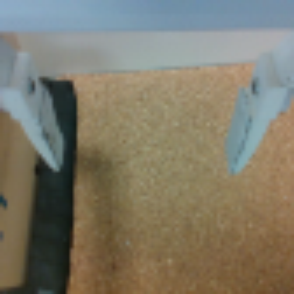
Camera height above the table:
0.42 m.
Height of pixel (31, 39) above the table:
0.07 m.
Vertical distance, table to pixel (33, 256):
0.16 m.
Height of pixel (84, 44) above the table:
0.05 m.
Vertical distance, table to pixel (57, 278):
0.16 m.
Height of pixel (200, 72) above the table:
0.00 m.
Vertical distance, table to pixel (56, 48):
0.05 m.
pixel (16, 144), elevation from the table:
0.07 m.
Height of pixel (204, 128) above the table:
0.00 m.
